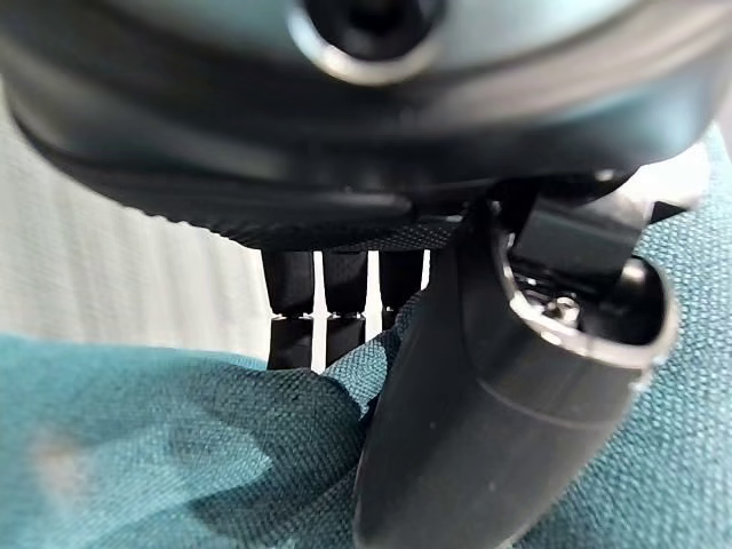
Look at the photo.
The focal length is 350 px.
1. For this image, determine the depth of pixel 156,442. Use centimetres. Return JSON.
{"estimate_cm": 9.4}
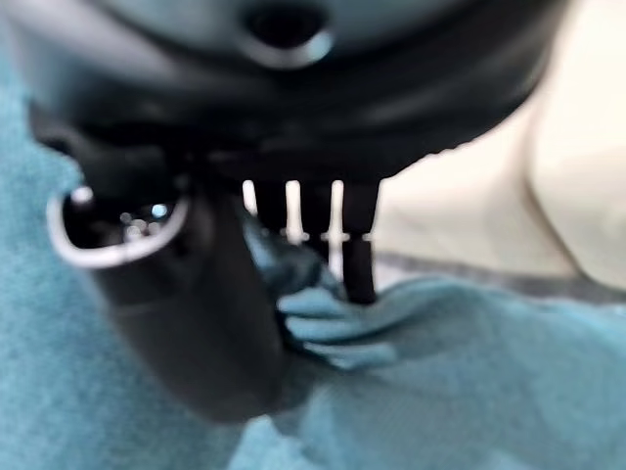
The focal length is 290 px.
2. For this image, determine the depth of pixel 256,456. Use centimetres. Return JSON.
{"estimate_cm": 8.7}
